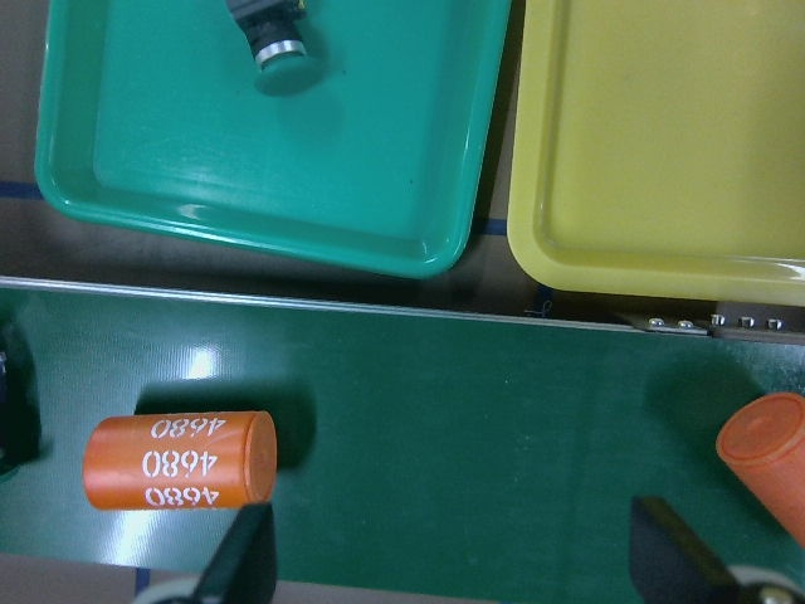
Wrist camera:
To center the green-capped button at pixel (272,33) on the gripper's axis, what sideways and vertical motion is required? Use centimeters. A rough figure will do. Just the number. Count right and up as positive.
(-8, 18)
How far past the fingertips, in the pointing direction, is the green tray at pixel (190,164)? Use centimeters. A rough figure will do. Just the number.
21
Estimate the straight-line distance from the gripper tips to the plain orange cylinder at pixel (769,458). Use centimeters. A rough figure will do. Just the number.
17
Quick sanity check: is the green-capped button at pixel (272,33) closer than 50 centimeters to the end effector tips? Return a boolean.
True
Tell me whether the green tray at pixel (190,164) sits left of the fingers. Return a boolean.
True
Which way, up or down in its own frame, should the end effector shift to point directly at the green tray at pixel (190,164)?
up
